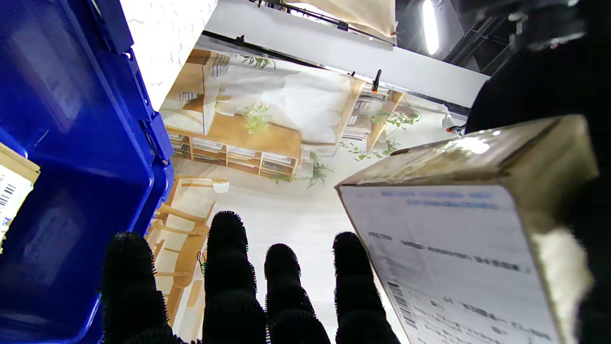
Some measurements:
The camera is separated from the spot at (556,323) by 7 centimeters.
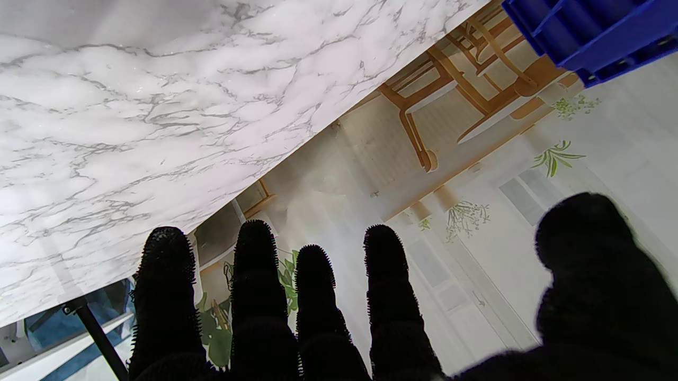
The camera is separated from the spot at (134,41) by 14 centimeters.
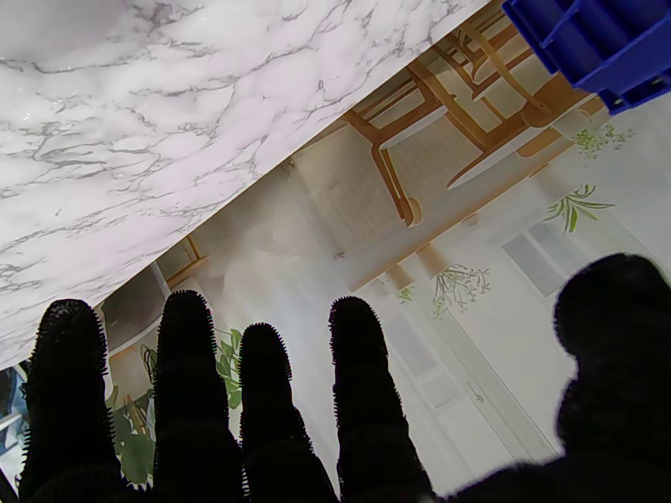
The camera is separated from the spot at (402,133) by 68 centimeters.
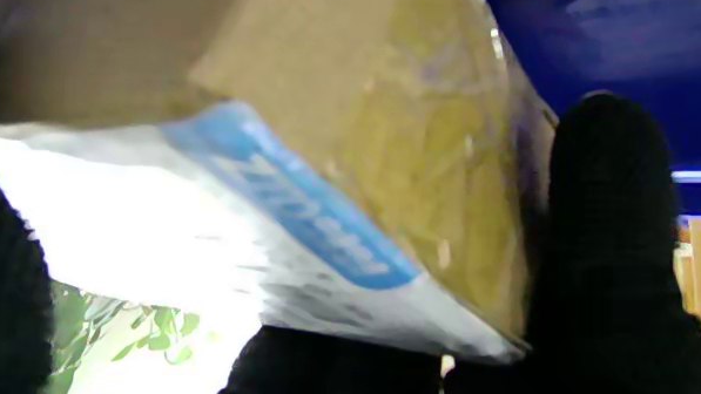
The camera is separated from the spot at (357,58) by 7 centimeters.
